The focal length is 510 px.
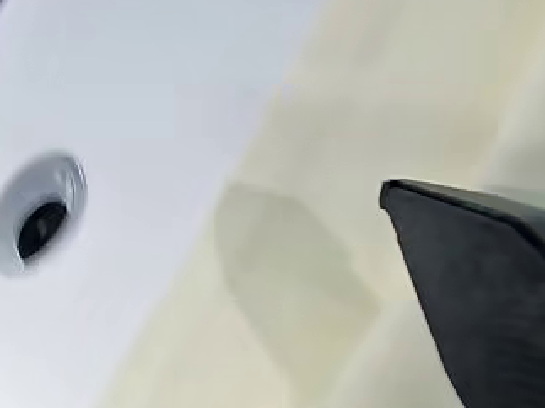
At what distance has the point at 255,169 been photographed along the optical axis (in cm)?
17.2

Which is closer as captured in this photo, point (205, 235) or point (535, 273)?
point (535, 273)

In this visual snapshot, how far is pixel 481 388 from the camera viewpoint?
0.081 m

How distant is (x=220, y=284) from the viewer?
0.161 m

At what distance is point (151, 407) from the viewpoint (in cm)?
15.4

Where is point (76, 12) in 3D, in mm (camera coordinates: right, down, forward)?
(-110, -109, 273)

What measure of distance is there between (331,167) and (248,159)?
0.102ft

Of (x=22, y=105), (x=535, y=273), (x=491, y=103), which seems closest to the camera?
(x=535, y=273)

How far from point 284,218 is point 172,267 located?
44mm

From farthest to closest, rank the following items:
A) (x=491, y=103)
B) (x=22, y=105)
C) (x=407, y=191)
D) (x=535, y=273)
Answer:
(x=22, y=105), (x=491, y=103), (x=407, y=191), (x=535, y=273)

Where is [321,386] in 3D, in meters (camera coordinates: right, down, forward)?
(0.011, 0.045, 0.131)

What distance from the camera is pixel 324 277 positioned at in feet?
0.472

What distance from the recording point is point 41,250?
212 mm

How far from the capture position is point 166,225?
0.183m

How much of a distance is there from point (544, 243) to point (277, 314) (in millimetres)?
87

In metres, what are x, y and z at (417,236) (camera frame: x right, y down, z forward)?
(0.024, 0.006, 0.095)

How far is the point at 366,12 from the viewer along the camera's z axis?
0.175m

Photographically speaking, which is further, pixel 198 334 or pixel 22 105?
pixel 22 105

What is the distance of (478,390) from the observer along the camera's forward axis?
0.081 meters

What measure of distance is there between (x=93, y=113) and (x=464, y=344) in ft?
0.637

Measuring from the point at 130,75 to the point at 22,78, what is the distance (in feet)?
0.312

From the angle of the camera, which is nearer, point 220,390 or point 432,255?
point 432,255

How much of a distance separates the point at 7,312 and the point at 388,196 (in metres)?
0.178
